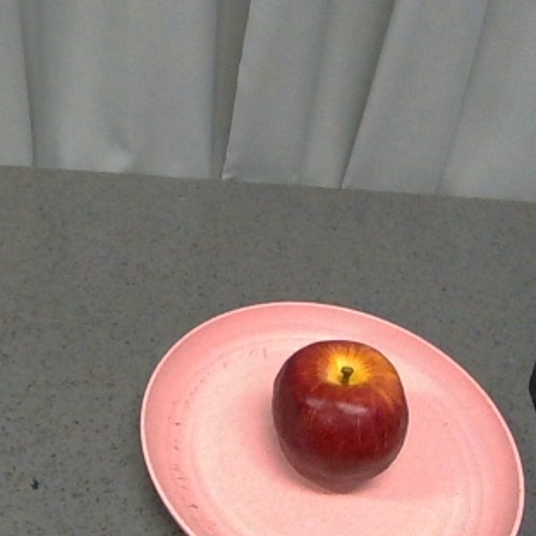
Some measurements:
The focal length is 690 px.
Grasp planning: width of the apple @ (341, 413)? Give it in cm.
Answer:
approx. 7 cm
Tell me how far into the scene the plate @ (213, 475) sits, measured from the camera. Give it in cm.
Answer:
approx. 40 cm
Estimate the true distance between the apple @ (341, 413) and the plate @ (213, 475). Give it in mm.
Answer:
approx. 89 mm
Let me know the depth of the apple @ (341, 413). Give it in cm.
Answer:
approx. 37 cm
